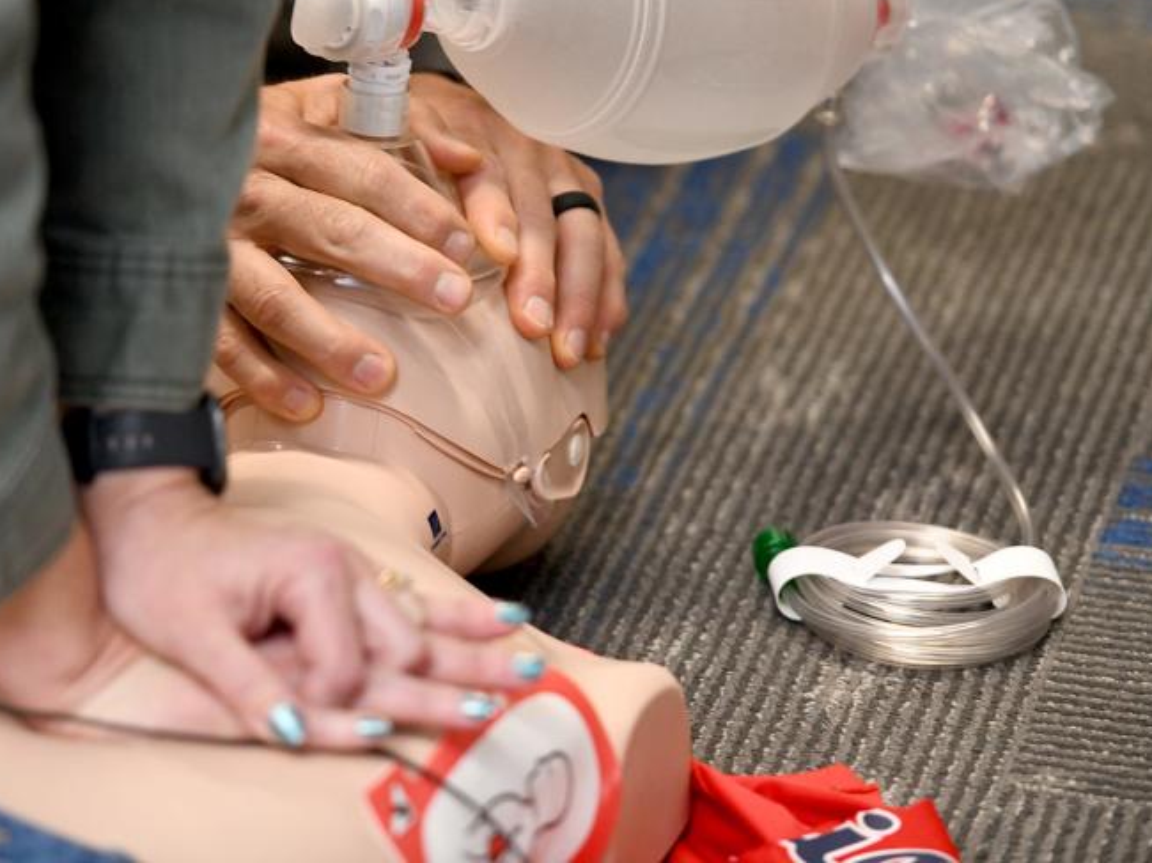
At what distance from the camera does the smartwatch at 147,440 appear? 1145 mm from the camera.
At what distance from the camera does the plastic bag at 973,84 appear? 1685 mm from the camera.
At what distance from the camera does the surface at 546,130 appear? 1498 mm from the camera.
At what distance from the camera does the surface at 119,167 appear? 1139 mm from the camera.
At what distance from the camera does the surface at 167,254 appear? 1139 mm from the camera.
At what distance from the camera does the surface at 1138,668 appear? 1442 mm from the camera.
